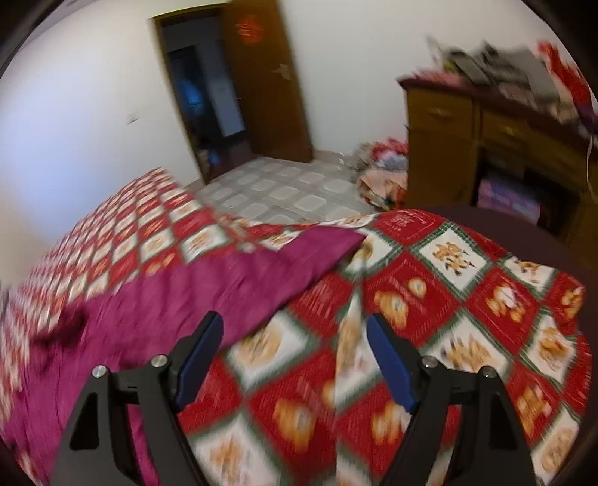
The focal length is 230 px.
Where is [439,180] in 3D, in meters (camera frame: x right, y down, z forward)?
(0.576, -0.297, 0.740)

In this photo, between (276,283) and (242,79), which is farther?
(242,79)

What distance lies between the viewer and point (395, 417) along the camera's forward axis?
13.5cm

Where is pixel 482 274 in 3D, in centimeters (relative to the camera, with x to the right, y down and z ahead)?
(21.5, 2.1, 19.5)

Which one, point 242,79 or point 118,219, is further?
point 242,79

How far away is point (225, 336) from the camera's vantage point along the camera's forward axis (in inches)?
9.01

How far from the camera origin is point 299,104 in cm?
170.7

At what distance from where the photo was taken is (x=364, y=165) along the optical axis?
1406 millimetres

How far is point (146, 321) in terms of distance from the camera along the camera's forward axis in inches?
9.46

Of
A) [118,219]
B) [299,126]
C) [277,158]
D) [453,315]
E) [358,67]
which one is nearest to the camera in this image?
[453,315]

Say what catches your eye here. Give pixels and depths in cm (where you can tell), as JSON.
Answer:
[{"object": "open door", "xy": [262, 82], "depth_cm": 174.1}, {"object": "wooden dresser", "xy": [497, 142]}]

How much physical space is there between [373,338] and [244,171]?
244.6 cm

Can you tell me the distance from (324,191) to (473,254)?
58.83 inches

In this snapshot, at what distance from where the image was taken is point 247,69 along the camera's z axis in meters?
1.71

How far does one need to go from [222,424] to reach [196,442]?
4.0 cm

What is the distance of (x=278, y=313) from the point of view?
0.748 ft

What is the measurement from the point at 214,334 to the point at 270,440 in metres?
0.12

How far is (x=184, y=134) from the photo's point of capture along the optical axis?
1859 millimetres
